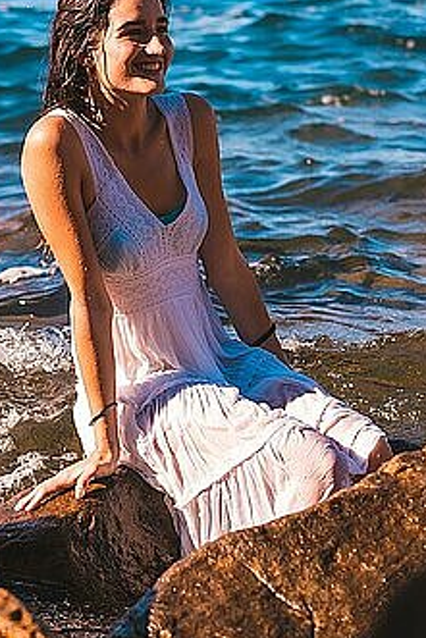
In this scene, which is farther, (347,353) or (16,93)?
(16,93)

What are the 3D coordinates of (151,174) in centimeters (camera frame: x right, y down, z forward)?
(-16, -37, 474)

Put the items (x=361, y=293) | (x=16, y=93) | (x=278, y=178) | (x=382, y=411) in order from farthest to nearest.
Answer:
(x=16, y=93), (x=278, y=178), (x=361, y=293), (x=382, y=411)

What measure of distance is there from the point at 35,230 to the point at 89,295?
4.50 meters

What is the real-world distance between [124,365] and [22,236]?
4193mm

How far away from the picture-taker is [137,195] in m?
4.68

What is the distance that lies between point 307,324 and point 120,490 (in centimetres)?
279

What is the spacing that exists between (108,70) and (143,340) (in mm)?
681

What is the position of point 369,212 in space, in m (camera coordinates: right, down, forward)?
(0.76, -0.51, 8.95)

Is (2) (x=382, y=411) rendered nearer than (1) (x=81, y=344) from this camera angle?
No

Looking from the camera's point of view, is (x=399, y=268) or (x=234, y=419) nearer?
(x=234, y=419)

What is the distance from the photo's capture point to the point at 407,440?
17.3 ft

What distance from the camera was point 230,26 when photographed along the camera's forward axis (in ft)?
49.0

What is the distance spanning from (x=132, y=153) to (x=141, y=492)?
0.88m

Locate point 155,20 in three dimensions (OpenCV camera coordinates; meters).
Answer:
(-0.15, -0.75, 4.63)

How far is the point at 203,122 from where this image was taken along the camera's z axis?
4916 millimetres

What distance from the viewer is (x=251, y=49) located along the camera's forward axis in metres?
13.8

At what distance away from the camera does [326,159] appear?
10207mm

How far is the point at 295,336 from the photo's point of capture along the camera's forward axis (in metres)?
6.97

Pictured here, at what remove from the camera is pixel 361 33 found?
14.6 metres

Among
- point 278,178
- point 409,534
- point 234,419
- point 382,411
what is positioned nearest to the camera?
point 409,534

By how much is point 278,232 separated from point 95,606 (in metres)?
4.39

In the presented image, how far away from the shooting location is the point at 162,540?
14.4 ft
